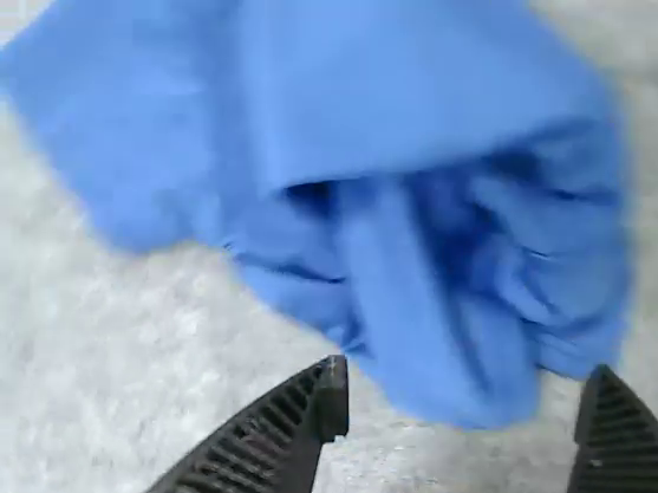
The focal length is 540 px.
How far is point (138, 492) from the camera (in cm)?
27.9
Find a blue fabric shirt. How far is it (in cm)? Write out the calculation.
Location: (427, 215)
Edge pixels: (88, 213), (624, 213)
Size in pixels = 624 − 88 = 536 px
Physical size ≈ 24.9 cm
Depth = focal length × physical size ÷ size in pixels = 540 × 24.9 ÷ 536 = 25.1 cm
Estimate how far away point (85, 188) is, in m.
0.255
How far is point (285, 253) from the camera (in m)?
0.250
